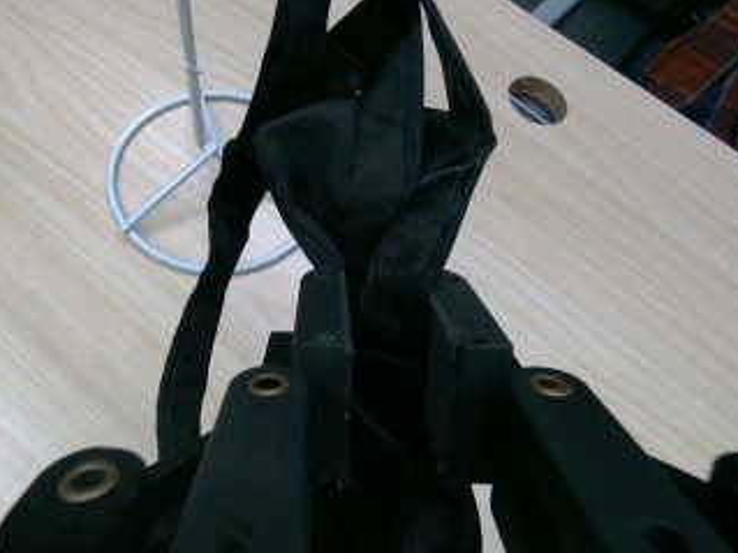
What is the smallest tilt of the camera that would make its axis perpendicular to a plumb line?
64 degrees
